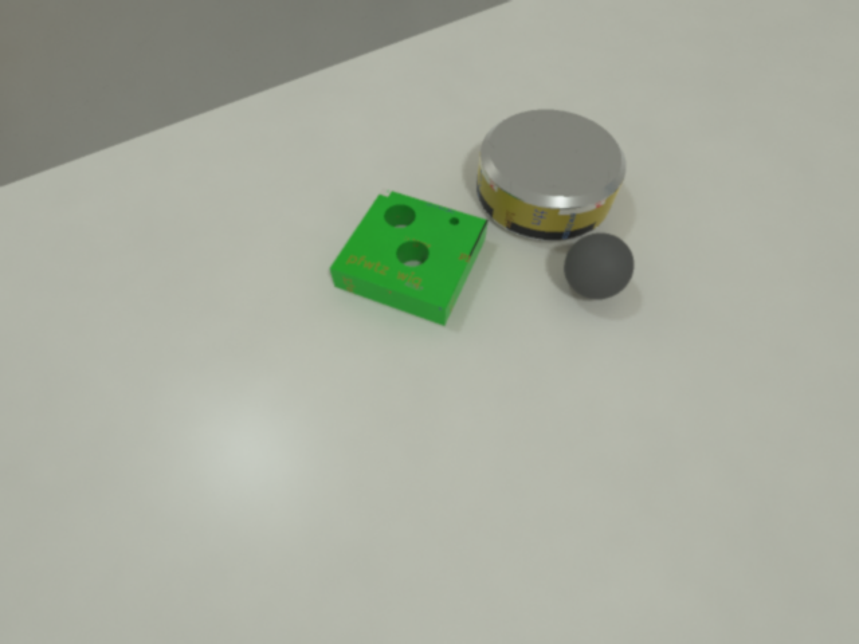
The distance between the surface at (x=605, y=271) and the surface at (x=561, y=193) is 5.2 centimetres.
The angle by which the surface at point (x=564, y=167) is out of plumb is 90°.
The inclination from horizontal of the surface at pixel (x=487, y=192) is 90°.
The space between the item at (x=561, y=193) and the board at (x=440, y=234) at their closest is 1.2 centimetres.
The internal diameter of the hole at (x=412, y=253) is 1.8 centimetres.
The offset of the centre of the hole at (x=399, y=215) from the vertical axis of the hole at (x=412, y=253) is 2.9 centimetres.
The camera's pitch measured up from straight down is 32°.
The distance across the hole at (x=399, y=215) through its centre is 1.8 centimetres.
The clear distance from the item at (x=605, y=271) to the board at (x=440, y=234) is 4.7 centimetres.
